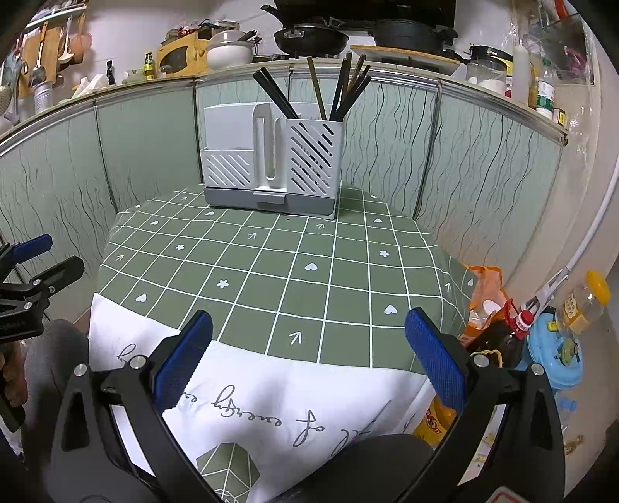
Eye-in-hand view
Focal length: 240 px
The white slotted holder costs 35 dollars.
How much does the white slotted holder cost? 35 dollars
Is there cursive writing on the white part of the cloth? Yes, there is.
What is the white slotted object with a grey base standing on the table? A utensil holder
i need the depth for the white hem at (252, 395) ~16.5 centimetres.
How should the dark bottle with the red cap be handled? Grip it firmly around the body and keep it upright so it doesn't spill.
